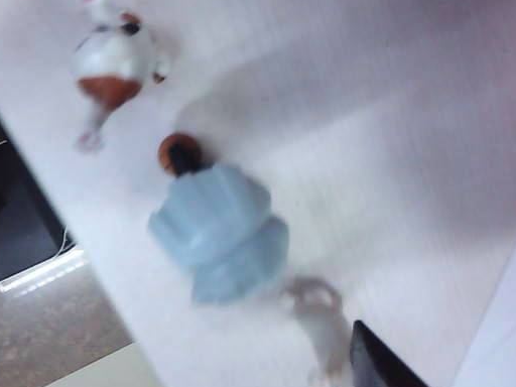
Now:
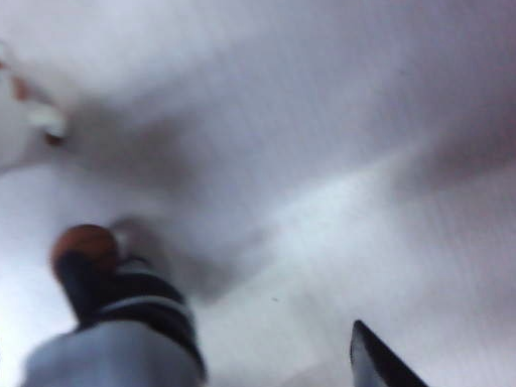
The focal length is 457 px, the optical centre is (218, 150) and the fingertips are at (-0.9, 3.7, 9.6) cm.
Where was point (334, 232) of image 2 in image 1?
[338, 153]
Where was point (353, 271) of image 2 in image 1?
[351, 183]
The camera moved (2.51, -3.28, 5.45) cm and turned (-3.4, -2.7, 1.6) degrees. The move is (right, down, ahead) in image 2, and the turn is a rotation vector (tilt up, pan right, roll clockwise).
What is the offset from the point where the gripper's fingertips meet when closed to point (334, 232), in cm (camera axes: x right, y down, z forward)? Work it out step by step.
In image 1: (338, 153)
Lens distortion: small
With the camera's turn undone = (338, 153) rotated by (3.4, 2.7, -1.6) degrees = (361, 122)
Shift in y = 122 - 232 = -110 px
Pixels from centre = 122 - 150 = -28 px
Depth = (focal length * move down - pixels from centre * move ahead) / shift = (457 * (-3.28) - (-28) * 5.45) / (-110) = (-1498.96 - (-152.6)) / (-110) = -1346.36 / (-110) = 12.2 cm
Right of the camera = (x - centre x) * depth / focal length = (334 - 218) * 12.2 / 457 = 3.1 cm
Down from the camera = (y - centre y) * depth / focal length = (232 - 150) * 12.2 / 457 = 2.2 cm
Offset = (right, down, depth) - fingertips = (3.1, 2.2, 12.2) - (-0.9, 3.7, 9.6) = (4.0, -1.5, 2.6) cm
Is that point where the fingertips would close? no
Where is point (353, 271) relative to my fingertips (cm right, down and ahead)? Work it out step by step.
In image 1: (351, 183)
Lens distortion: small
With the camera's turn undone = (351, 183) rotated by (3.4, 2.7, -1.6) degrees = (375, 152)
Shift in y = 152 - 271 = -119 px
Pixels from centre = 152 - 150 = 2 px
Depth = (focal length * move down - pixels from centre * move ahead) / shift = (457 * (-3.28) - 2 * 5.45) / (-119) = (-1498.96 - 10.9) / (-119) = -1509.86 / (-119) = 12.7 cm
Right of the camera = (x - centre x) * depth / focal length = (353 - 218) * 12.7 / 457 = 3.8 cm
Down from the camera = (y - centre y) * depth / focal length = (271 - 150) * 12.7 / 457 = 3.4 cm
Offset = (right, down, depth) - fingertips = (3.8, 3.4, 12.7) - (-0.9, 3.7, 9.6) = (4.7, -0.3, 3.1) cm
Is that point where the fingertips would close? no
